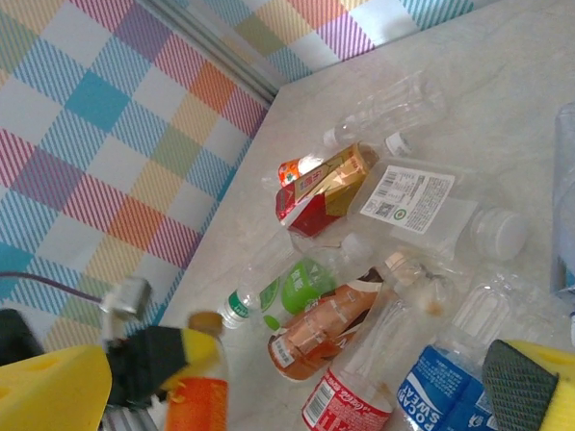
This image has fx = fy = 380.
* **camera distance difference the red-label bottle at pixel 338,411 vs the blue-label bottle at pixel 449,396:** 2.2 in
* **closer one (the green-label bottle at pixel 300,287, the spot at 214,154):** The green-label bottle at pixel 300,287
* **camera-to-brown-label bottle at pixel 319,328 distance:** 13.8 in
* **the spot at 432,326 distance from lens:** 12.9 in
